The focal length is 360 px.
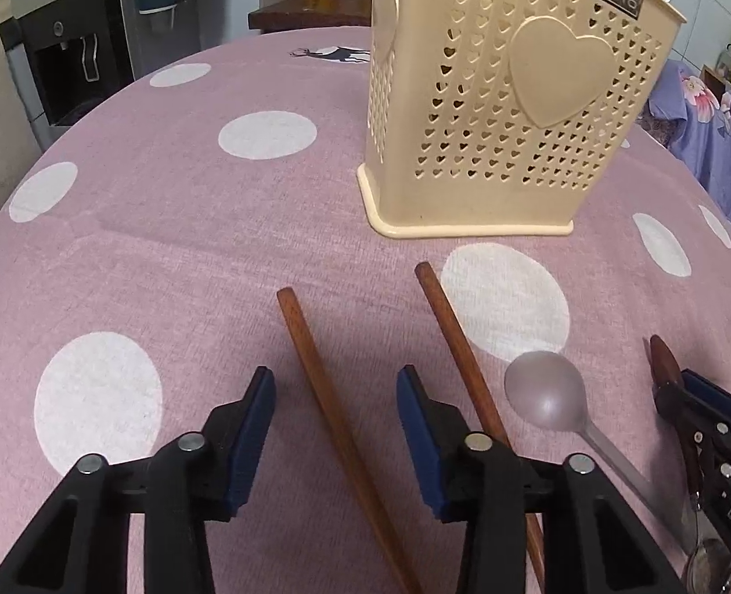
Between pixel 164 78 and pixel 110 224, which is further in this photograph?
pixel 164 78

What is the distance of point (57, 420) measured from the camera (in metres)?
0.101

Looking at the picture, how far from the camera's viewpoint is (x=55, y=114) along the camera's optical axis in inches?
19.79

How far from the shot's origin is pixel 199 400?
11.9 centimetres

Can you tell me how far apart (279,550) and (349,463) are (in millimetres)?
40

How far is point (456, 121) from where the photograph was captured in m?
0.125

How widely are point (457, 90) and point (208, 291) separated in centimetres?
13.2

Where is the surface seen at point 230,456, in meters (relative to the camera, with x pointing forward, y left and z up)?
(0.069, 0.029, -0.036)

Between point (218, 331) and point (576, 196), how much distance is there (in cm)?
19.7

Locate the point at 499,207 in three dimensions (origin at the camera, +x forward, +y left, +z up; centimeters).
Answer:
(17.2, -7.0, 4.5)

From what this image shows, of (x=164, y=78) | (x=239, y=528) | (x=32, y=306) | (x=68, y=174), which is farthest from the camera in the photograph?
(x=164, y=78)

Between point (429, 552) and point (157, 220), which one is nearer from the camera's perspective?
point (429, 552)

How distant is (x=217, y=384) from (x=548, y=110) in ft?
0.569

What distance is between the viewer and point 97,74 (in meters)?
0.438

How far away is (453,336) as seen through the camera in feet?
0.468

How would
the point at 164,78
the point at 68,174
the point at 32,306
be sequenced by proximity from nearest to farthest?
the point at 32,306, the point at 68,174, the point at 164,78

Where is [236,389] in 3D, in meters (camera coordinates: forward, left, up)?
(0.124, 0.048, -0.035)

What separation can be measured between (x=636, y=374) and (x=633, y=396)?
1.4 cm

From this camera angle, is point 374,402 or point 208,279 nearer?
point 374,402

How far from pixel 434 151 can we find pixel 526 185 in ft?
0.187

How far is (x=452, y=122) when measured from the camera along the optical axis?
0.126 m

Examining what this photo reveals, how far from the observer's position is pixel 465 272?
168 millimetres

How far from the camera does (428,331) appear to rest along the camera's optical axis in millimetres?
147
